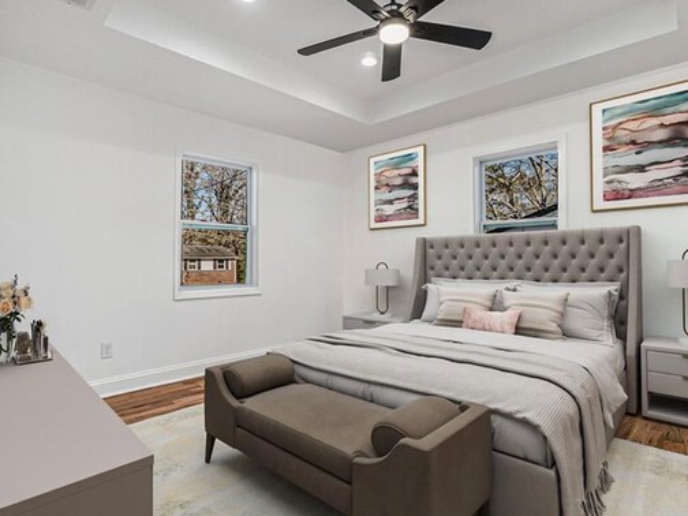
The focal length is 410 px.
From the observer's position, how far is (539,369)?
2.05 m

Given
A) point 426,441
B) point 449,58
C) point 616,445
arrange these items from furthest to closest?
point 449,58
point 616,445
point 426,441

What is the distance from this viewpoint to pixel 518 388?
1.83 m

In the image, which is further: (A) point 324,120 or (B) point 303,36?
(A) point 324,120

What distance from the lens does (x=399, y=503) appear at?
1454 mm

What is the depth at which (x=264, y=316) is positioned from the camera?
486 cm

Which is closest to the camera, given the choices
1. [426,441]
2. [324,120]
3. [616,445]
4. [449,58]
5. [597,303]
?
[426,441]

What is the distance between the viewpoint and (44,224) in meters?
3.42

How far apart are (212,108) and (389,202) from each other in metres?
2.29

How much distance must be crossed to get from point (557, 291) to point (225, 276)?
3.38m

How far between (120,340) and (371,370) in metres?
2.59

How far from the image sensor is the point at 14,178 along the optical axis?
3.30m

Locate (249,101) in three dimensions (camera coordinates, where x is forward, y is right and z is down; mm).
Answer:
(4014, -898, -1507)

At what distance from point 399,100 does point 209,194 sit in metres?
2.30

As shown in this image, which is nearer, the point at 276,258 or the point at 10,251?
the point at 10,251

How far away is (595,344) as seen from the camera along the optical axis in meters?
2.81

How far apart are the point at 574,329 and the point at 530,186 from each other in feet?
5.43

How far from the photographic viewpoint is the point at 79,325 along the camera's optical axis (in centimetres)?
357

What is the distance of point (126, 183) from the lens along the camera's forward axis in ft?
12.6

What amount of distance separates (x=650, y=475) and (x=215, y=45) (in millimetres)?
4144

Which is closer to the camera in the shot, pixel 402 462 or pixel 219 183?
pixel 402 462

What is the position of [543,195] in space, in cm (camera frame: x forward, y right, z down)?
(397, 201, -62)

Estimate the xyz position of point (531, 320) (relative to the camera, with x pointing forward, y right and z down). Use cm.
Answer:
(309, 147, 48)
